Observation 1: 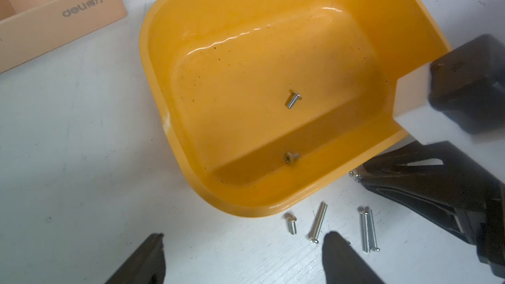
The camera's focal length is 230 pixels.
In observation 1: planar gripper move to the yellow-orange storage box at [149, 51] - 6.5 cm left, then 5.2 cm up
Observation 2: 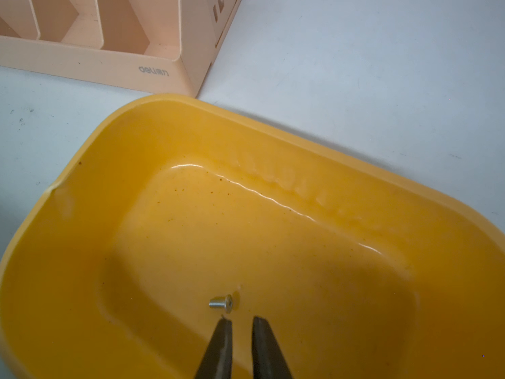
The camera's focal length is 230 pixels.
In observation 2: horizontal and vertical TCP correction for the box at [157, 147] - 6.8 cm left, then 4.1 cm up
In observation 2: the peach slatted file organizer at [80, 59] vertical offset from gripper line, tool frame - 10.5 cm up
